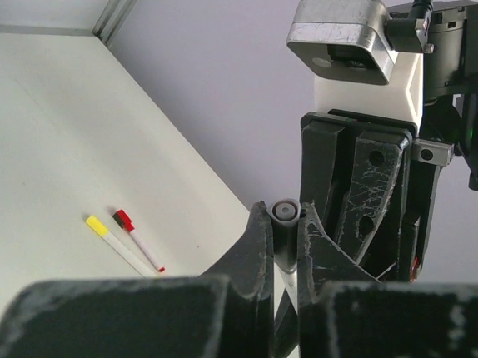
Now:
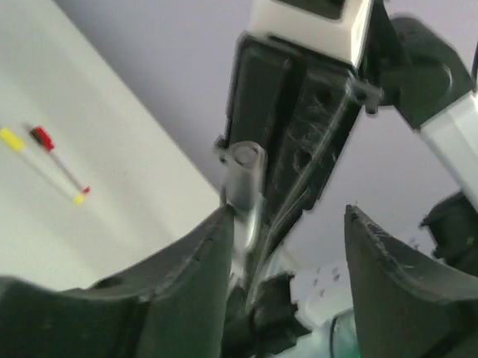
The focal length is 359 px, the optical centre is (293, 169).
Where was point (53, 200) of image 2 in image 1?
hidden
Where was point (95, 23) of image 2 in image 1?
[173, 99]
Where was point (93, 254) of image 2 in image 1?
hidden
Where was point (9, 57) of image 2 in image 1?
[100, 143]
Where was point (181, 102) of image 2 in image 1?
[250, 169]
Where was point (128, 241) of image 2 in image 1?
hidden
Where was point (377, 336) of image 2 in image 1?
on the gripper
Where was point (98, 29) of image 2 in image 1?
[176, 104]
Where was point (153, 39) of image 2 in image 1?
[225, 110]
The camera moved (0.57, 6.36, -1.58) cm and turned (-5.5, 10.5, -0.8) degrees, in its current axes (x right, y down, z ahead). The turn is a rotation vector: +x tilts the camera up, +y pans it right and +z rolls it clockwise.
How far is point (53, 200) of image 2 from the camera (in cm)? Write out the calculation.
Match in image 1: hidden, so can't triangulate
Estimated depth ~ 44.0 cm
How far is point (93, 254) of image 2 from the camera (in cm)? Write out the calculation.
Match in image 1: hidden, so can't triangulate
Estimated depth ~ 44.4 cm
